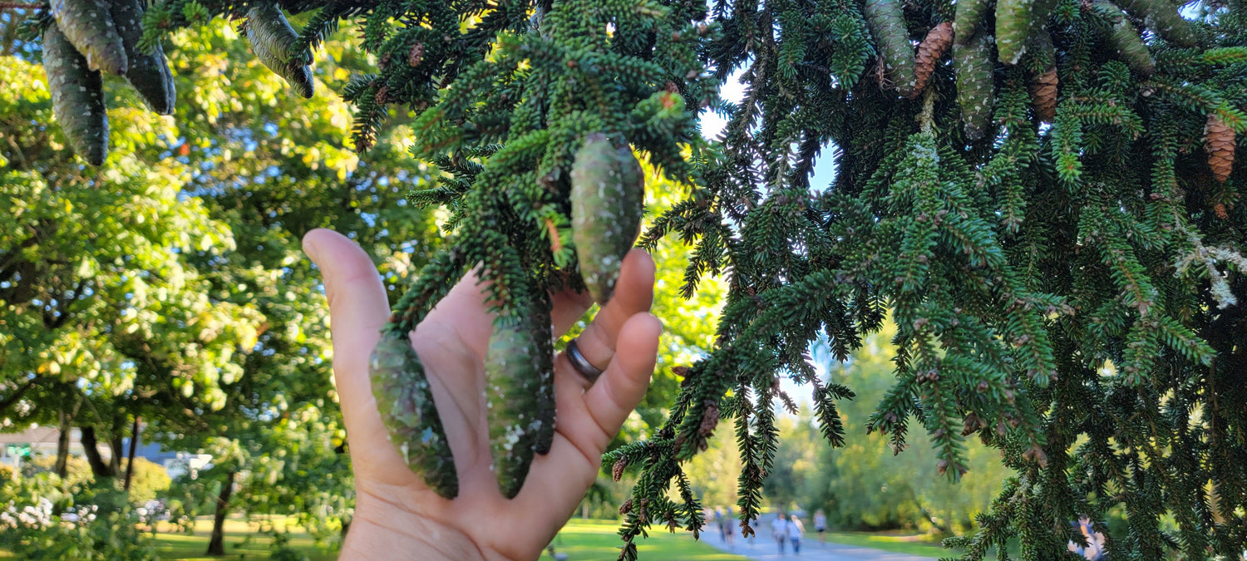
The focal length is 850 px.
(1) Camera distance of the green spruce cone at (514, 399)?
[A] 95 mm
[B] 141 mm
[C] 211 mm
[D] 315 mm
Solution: D
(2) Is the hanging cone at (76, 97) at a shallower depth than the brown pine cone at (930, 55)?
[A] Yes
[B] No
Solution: A
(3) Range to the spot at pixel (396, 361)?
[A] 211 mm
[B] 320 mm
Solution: B
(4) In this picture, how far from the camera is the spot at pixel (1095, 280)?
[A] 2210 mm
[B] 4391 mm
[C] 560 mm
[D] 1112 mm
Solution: C
